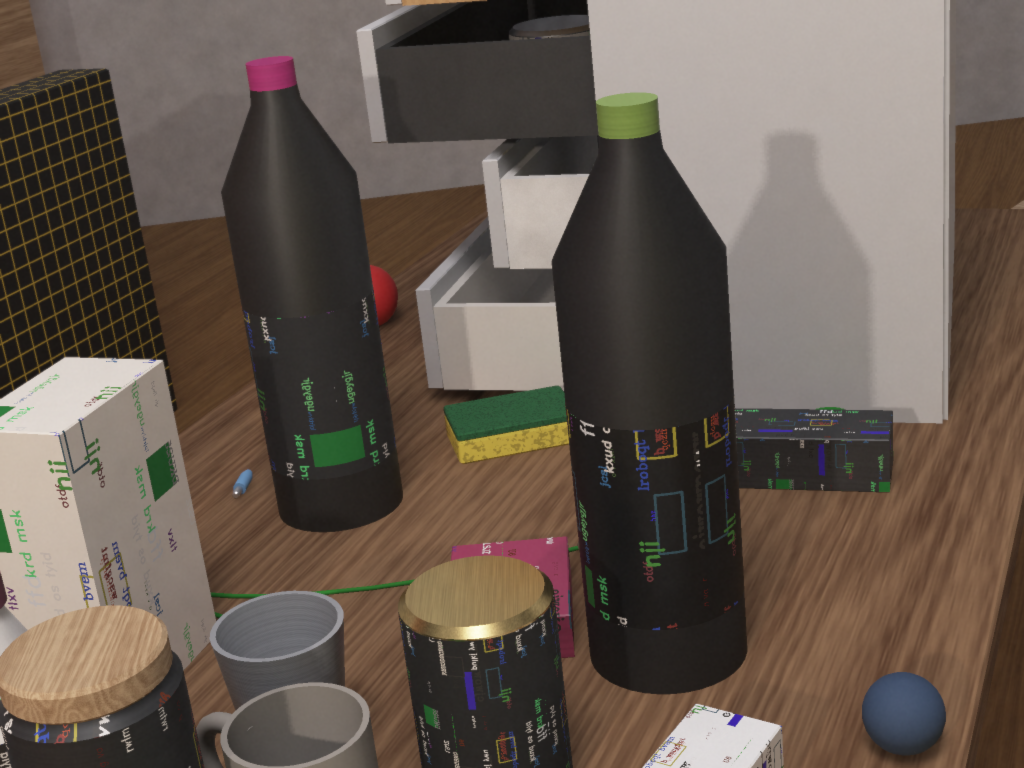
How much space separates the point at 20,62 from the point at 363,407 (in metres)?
2.970

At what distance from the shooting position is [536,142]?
4.003 feet

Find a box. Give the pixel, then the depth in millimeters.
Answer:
[100, 500], 797 millimeters

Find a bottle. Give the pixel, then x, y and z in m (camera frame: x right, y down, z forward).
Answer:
(309, 312), at (-0.129, -0.046, 0.968)

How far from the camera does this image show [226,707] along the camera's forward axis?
2.758 feet

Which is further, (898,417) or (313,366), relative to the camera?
(898,417)

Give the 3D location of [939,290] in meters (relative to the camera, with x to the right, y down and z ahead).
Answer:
(0.296, -0.065, 1.048)

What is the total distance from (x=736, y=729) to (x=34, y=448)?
1.236 feet

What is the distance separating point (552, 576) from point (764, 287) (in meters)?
0.312

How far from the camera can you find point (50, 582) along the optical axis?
80.5 centimetres

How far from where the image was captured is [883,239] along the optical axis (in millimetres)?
1045

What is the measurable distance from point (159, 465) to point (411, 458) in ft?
0.988

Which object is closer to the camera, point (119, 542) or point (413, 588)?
point (413, 588)

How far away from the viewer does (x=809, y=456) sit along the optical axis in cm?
100.0

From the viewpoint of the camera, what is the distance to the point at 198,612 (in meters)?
0.894

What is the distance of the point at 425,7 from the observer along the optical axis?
1.215 m

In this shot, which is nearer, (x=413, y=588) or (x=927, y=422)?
(x=413, y=588)

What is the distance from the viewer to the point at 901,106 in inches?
39.64

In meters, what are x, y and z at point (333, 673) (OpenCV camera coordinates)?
(-0.089, 0.144, 0.753)
